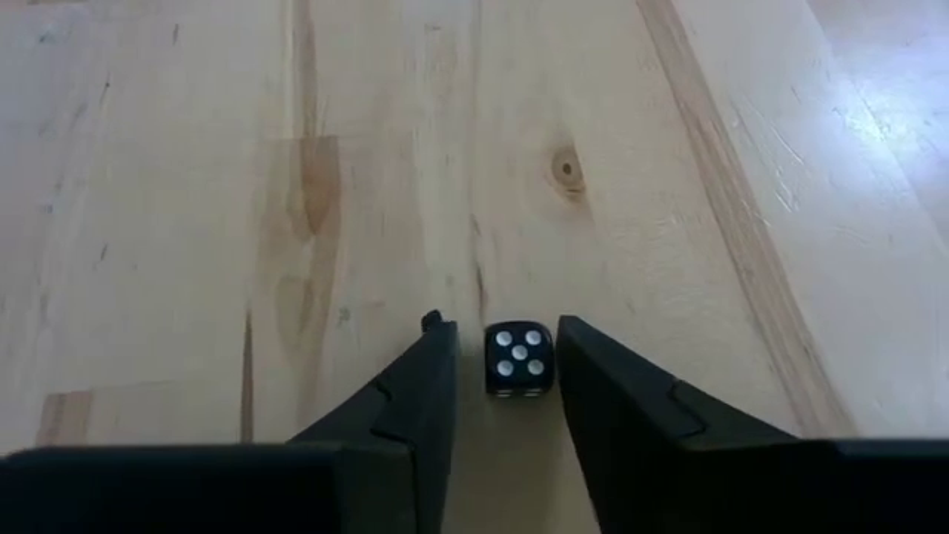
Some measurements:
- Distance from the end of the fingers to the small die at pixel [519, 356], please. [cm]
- Around 0.4 centimetres to the small die at pixel [519, 356].
